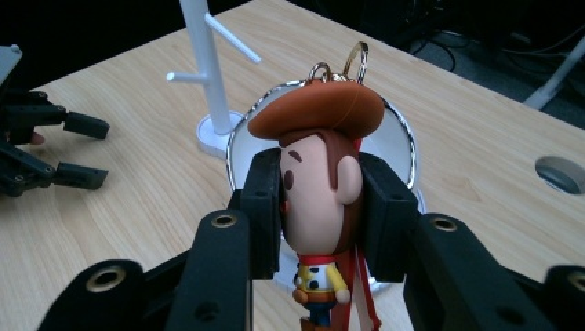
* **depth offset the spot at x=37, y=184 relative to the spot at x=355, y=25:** -1062 mm
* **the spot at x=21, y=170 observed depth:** 248 mm
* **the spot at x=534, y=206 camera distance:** 277 mm
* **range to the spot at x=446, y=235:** 66 mm
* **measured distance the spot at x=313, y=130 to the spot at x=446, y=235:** 45 mm
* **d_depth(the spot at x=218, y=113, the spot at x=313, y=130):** 215 mm
